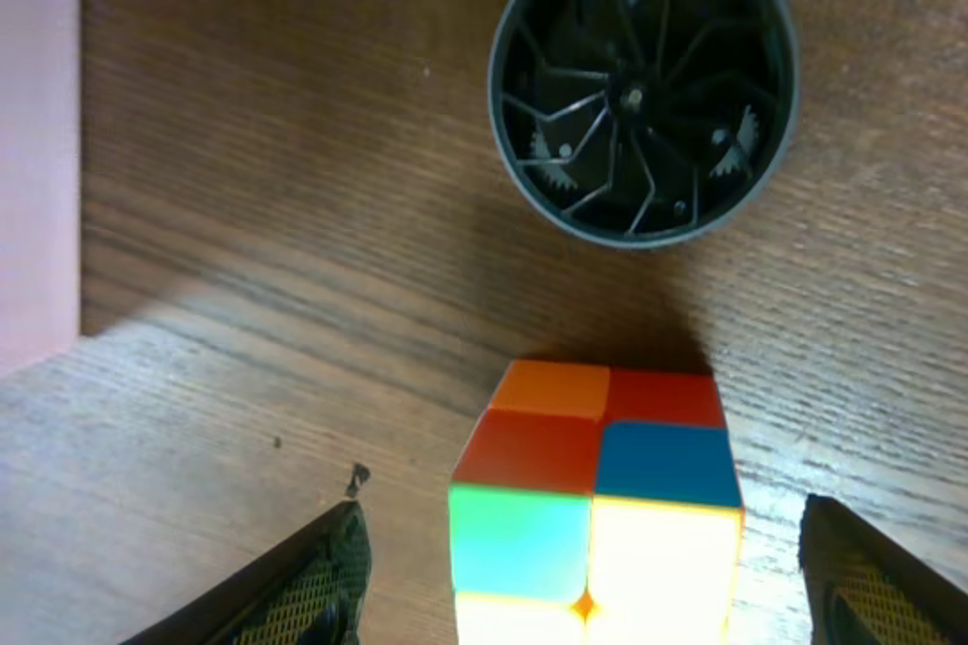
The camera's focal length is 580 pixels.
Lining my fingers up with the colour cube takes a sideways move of 0.2 in to the right.
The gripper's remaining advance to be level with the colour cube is 0.2 in.
